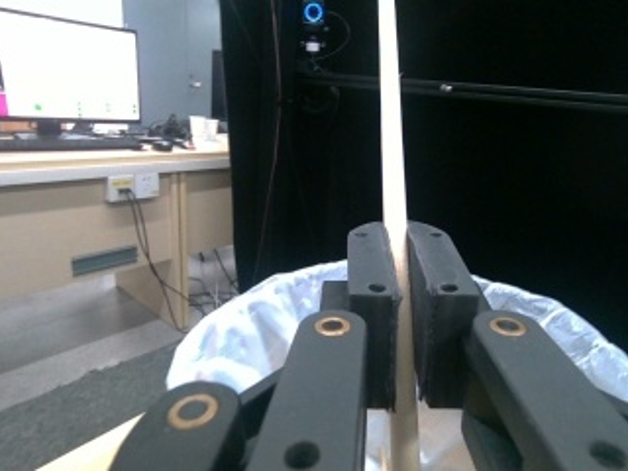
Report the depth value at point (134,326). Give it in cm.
184.5 cm
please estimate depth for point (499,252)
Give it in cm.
113.6 cm
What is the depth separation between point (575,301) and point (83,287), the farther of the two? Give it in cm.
113.4 cm
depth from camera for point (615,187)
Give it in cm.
91.3 cm
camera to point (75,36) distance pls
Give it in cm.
158.6 cm
